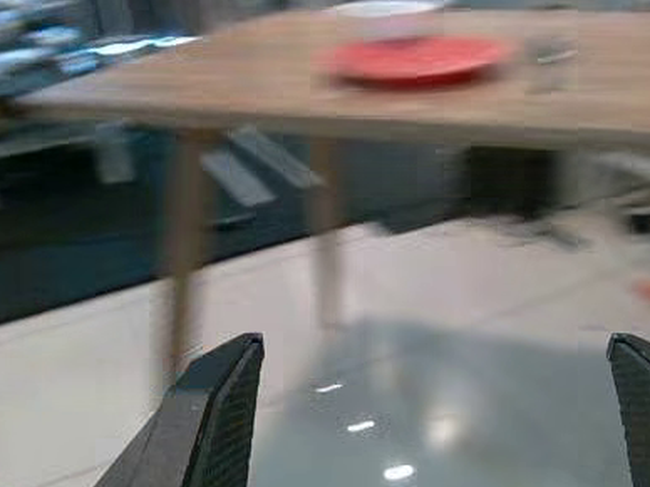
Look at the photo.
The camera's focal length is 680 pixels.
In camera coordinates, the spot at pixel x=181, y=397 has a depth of 0.09 m.
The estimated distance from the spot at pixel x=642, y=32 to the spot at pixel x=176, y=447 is 0.91 m.
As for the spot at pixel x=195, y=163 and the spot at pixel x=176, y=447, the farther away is the spot at pixel x=195, y=163.
